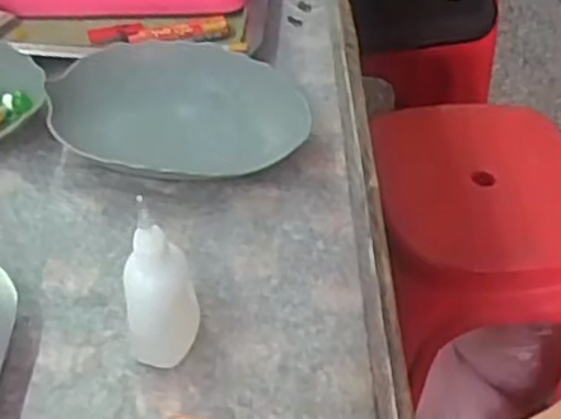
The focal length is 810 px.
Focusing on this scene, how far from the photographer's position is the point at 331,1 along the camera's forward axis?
654mm

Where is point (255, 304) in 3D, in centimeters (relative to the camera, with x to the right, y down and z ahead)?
(-1.4, 5.1, 44.4)

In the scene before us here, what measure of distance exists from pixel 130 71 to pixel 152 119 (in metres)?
0.038

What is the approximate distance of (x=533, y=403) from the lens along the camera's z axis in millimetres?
1060

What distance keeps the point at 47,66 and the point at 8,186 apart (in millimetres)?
103

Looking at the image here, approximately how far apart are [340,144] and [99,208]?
0.163m

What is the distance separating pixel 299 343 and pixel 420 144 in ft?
1.815

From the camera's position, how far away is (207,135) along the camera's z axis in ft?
1.749

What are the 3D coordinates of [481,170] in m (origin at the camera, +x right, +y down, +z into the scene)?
(0.231, -0.045, 0.933)

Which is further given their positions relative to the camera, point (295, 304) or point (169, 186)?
point (169, 186)

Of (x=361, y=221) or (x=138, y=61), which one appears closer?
(x=361, y=221)

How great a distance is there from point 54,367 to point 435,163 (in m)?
0.608

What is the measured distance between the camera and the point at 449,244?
85.4 cm

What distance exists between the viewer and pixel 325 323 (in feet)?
1.432

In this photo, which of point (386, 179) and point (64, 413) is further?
point (386, 179)

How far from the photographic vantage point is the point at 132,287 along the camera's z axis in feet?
1.257

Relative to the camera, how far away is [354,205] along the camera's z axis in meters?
0.502

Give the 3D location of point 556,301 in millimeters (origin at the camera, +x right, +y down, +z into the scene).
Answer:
(296, 98, 882)

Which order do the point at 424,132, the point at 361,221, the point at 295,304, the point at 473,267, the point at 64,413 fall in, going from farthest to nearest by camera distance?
the point at 424,132 → the point at 473,267 → the point at 361,221 → the point at 295,304 → the point at 64,413

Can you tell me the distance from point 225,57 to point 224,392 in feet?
0.787

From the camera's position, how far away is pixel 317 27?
62.4 centimetres

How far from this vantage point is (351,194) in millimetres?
507

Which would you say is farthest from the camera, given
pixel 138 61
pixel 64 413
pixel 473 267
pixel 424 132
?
pixel 424 132
